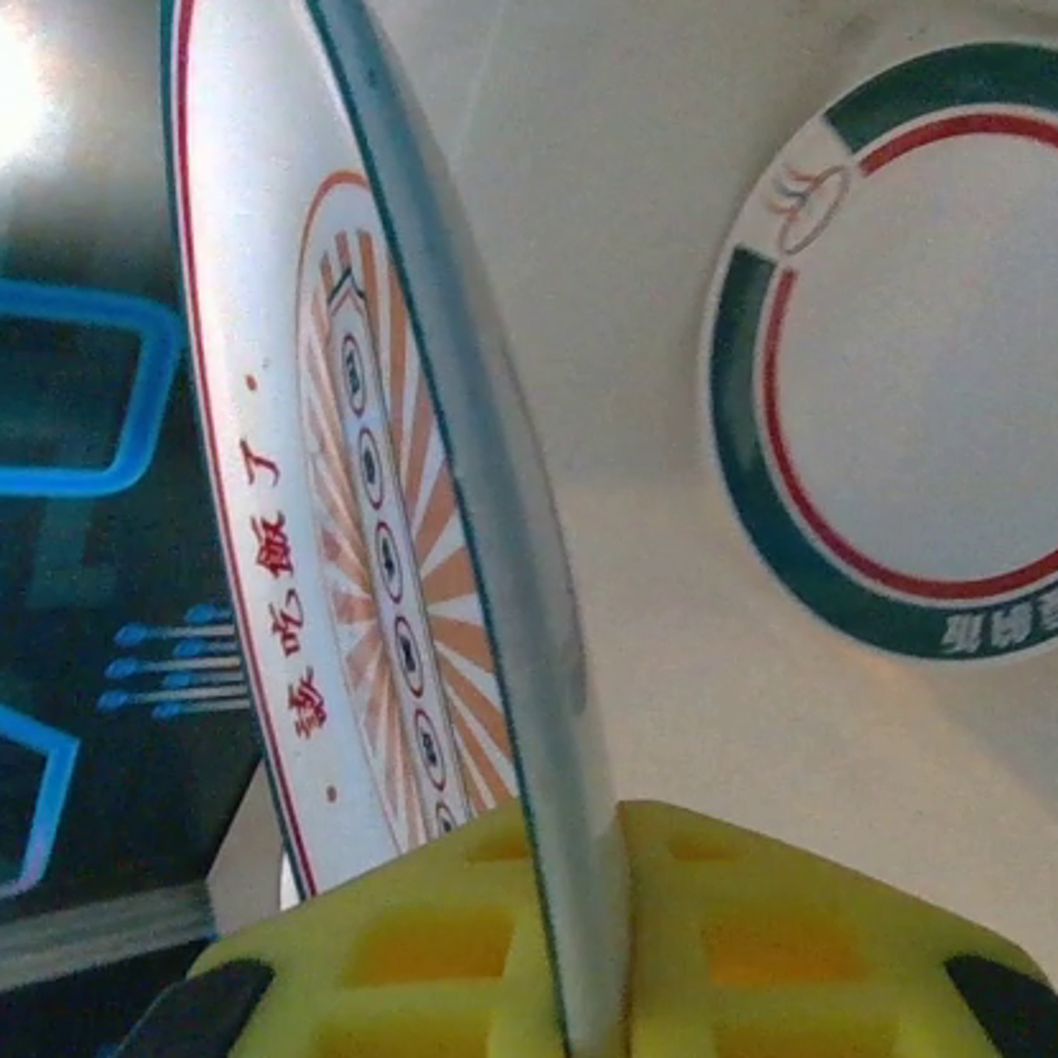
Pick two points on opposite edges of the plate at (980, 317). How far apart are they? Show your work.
Actual span ≈ 18.0 cm
Opposite edges: (905, 657), (1049, 44)
Span in pixels = √((1049 - 905)² + (657 - 44)²) = 630 px
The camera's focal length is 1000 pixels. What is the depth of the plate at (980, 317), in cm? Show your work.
Distance from the camera = focal length · actual span / span in pixels = 1000 · 18.0 / 630 = 28.6 cm
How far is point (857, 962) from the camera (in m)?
0.064
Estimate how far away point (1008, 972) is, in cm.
6.1
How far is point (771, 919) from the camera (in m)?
0.071
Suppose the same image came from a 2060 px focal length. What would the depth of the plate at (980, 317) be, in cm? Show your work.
Distance from the camera = focal length · actual span / span in pixels = 2060 · 18.0 / 630 = 58.9 cm
